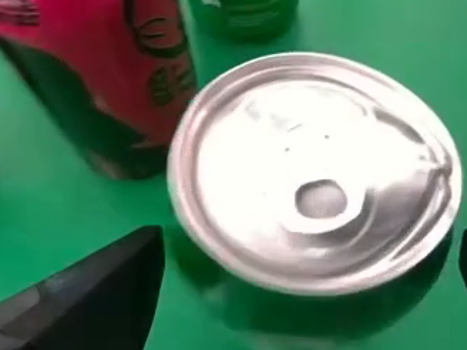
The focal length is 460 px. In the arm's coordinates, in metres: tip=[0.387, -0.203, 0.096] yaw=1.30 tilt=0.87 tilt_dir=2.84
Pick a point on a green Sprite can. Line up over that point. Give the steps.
Green Sprite can: pixel (313, 168)
Where the gripper would land: (314, 246)
Offset right in the picture ≈ -0.003 m
Offset up in the picture ≈ 0.006 m
Picture right, in the arm's axes = (cos(yaw), sin(yaw)) = (cos(1.30), sin(1.30)) = (0.267, 0.964)
Picture up, in the arm's axes = (-sin(yaw), cos(yaw)) = (-0.964, 0.267)
Move = offset right × picture right + offset up × picture up = -0.003 × (0.267, 0.964) + 0.006 × (-0.964, 0.267) = (-0.007, -0.001) m
Goal = tip + move = (0.387, -0.203) + (-0.007, -0.001) = (0.380, -0.204) m
Length of the move = √((-0.007)² + (-0.001)²) = 0.007 m
Already lined up (within 0.02 m)? 0.007 < 0.02, so yes
